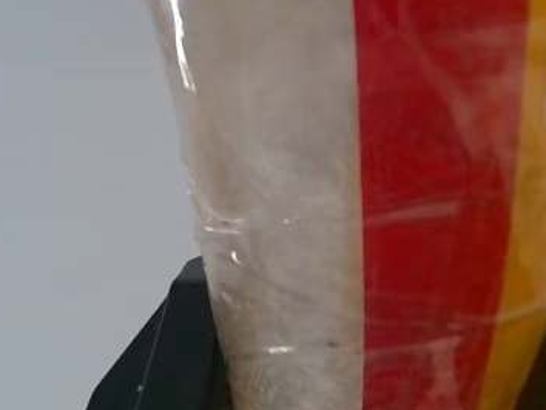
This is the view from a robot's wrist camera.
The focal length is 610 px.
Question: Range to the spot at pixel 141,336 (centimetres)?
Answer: 6.9 centimeters

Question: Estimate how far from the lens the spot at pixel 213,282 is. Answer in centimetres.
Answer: 6.6 centimeters

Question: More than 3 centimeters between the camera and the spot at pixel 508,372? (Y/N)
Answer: Y

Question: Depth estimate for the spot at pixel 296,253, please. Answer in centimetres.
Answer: 6.1 centimeters

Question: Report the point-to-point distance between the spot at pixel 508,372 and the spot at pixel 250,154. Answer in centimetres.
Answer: 3.5 centimeters

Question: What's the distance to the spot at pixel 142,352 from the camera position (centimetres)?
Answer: 6.7 centimeters

